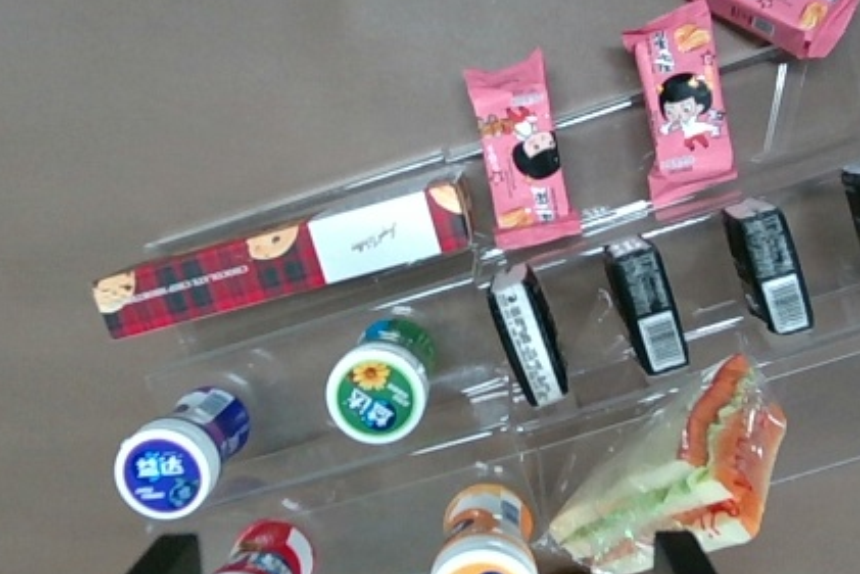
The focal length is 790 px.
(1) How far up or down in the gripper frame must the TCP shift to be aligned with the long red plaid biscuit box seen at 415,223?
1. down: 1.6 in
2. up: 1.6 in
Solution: 2
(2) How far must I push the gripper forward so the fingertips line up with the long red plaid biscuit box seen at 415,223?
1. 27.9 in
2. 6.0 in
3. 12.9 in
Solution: 3
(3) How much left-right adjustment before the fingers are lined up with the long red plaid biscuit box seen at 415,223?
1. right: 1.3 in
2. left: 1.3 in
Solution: 2
